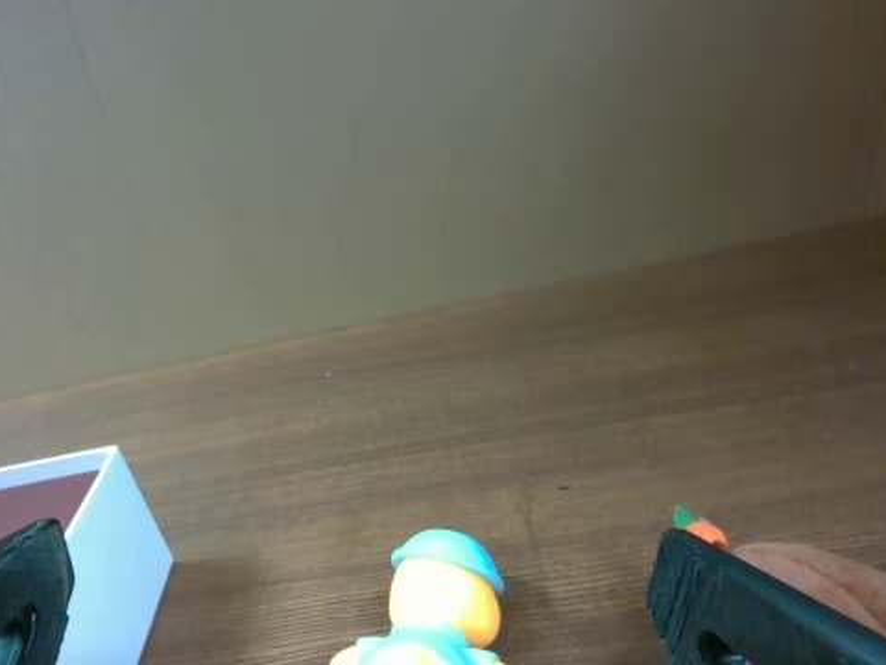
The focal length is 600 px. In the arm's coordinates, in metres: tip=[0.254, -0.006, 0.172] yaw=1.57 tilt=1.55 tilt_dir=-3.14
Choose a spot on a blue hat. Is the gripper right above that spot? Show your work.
Blue hat: at (447, 545)
Where the gripper would land: below the image
Error right in the image ~ 0.005 m
Error up in the image ~ 0.140 m
Image right, in the arm's axes = (cos(yaw), sin(yaw)) = (cos(1.57), sin(1.57)) = (0.001, 1.000)
Image up, in the arm's axes = (-sin(yaw), cos(yaw)) = (-1.000, 0.001)
Move = error right * image right + error up * image up = 0.005 * (0.001, 1.000) + 0.140 * (-1.000, 0.001) = (-0.140, 0.005) m
Goal = tip + move = (0.254, -0.006) + (-0.140, 0.005) = (0.114, -0.001) m
Length of the move = sqrt((-0.140)**2 + 0.005**2) = 0.140 m
Lined up (within 0.02 m)? 0.140 >= 0.02, so no
